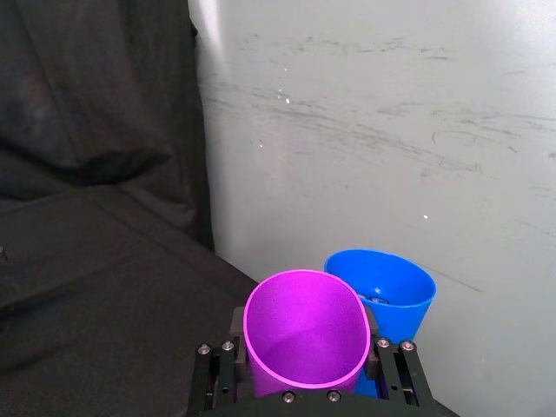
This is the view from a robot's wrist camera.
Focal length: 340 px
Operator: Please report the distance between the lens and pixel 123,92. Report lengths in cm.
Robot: 64.7 centimeters
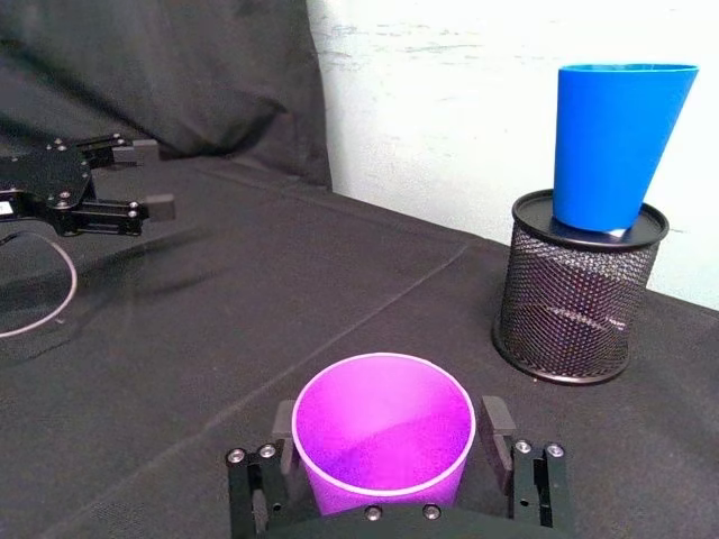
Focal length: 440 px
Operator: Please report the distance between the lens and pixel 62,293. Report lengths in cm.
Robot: 38.9 centimeters
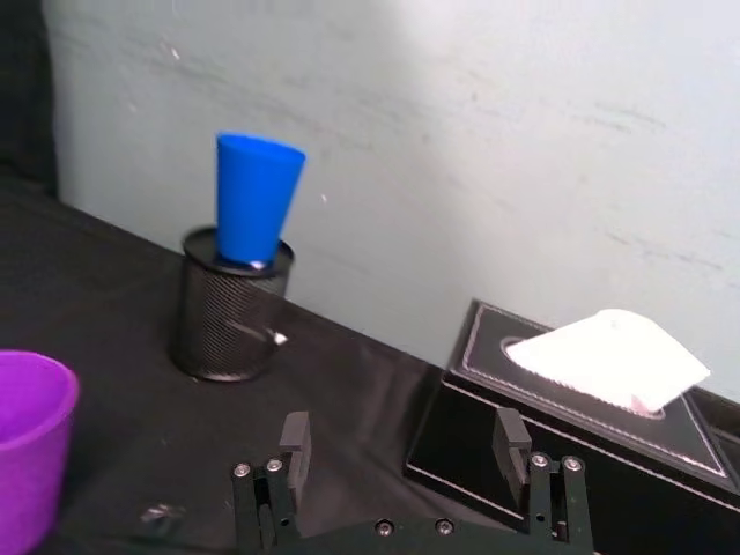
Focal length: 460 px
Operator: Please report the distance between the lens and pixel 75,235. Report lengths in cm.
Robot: 49.7 centimeters
